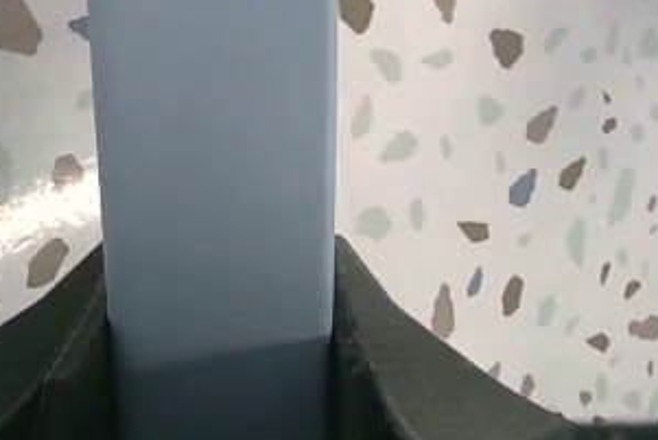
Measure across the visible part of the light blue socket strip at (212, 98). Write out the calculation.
Real size ≈ 2.5 cm
Opposite edges: (95, 98), (333, 98)
Size in pixels = 333 - 95 = 238 px
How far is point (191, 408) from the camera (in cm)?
9.9
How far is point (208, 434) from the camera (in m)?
0.100
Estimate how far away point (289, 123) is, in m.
0.090
